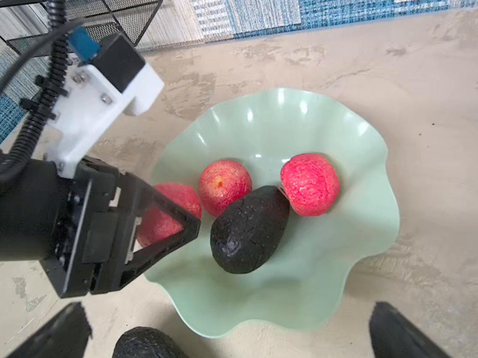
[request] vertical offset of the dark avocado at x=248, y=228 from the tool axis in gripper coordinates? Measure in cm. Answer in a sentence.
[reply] The TCP, moving up or down in the gripper's own frame to center on the dark avocado at x=248, y=228, needs to go 6.6 cm down.
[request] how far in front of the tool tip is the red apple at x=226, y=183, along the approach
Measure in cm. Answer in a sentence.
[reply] To be level with the red apple at x=226, y=183, the gripper must still advance 18.1 cm.
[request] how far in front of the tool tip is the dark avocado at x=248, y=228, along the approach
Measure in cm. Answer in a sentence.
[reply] To be level with the dark avocado at x=248, y=228, the gripper must still advance 12.4 cm.
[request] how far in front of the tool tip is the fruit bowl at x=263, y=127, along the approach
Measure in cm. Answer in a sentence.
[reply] To be level with the fruit bowl at x=263, y=127, the gripper must still advance 24.5 cm.
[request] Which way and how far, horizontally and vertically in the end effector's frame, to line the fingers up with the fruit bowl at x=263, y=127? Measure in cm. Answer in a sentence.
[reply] Aligning the claw with the fruit bowl at x=263, y=127 in the end effector's frame takes 4.3 cm right and 3.2 cm down.
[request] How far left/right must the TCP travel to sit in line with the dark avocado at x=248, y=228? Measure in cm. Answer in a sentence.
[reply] For the fingers to line up with the dark avocado at x=248, y=228, the hand should shift 1.8 cm right.
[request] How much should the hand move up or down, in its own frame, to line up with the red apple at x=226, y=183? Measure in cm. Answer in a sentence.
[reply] The gripper's vertical error to the red apple at x=226, y=183, expressed in its own frame, is 6.2 cm down.
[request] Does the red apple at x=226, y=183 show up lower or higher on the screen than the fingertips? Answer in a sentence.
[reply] The red apple at x=226, y=183 is higher in the picture.
